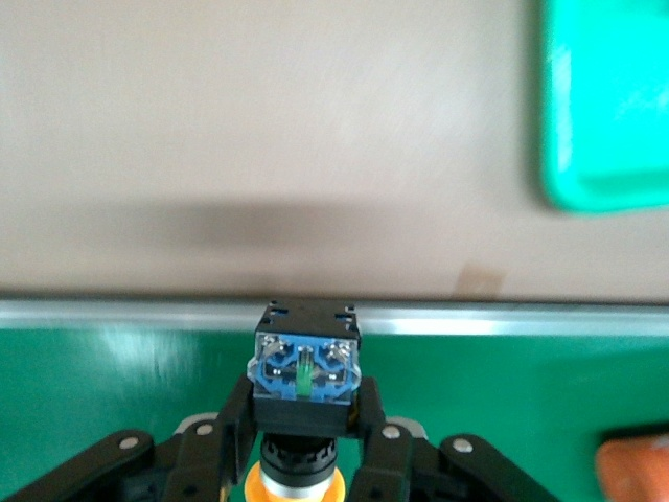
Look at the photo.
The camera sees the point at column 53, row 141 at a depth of 9.4 inches.
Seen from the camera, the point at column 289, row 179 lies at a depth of 9.6 inches.
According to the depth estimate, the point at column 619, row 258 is 10.2 inches from the camera.
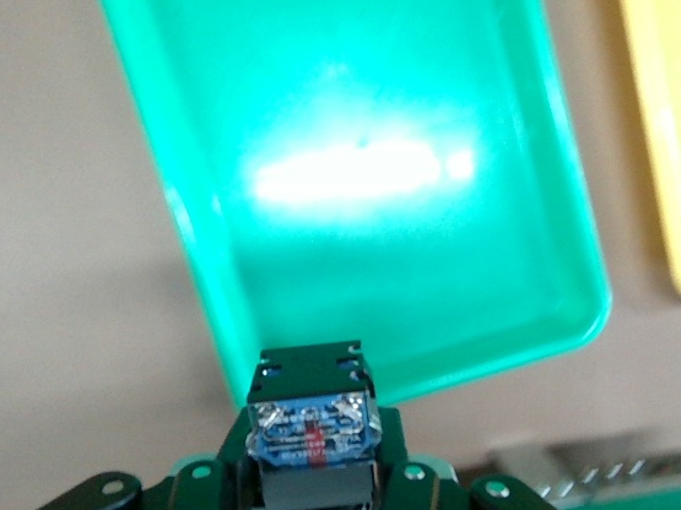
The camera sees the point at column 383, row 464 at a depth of 4.8 inches.
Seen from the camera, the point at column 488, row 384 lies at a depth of 13.0 inches.
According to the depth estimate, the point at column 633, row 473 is 10.9 inches from the camera.
